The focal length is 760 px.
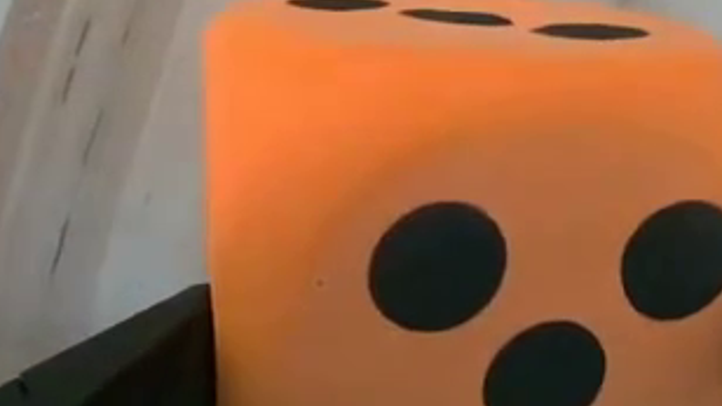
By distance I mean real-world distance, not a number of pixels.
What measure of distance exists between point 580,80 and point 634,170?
0.042 feet

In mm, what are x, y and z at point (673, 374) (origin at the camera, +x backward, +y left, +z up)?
(-101, -43, -23)

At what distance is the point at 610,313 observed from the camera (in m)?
0.095

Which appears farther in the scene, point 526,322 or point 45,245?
point 45,245

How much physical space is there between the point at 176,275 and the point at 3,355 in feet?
0.138

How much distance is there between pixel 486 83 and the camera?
0.277 ft

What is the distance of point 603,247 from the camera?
9.1 centimetres

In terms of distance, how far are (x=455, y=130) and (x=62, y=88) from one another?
101mm

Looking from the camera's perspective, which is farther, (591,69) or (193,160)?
(193,160)

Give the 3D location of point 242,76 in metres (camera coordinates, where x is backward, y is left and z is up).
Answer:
(-0.092, 0.014, 0.015)

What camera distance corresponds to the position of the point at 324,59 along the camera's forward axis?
8.7cm

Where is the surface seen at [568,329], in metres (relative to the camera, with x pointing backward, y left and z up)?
(-0.095, -0.026, -0.016)

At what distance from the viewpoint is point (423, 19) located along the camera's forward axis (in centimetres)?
10.7

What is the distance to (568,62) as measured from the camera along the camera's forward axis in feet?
0.285

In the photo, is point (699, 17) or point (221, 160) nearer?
point (221, 160)

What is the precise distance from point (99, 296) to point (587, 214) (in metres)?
0.121

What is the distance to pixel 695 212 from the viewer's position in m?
0.092

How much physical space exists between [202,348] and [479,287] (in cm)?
3.5

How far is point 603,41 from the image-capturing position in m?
0.094

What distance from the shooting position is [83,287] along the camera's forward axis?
17.2 cm

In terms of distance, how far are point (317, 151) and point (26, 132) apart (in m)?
0.097
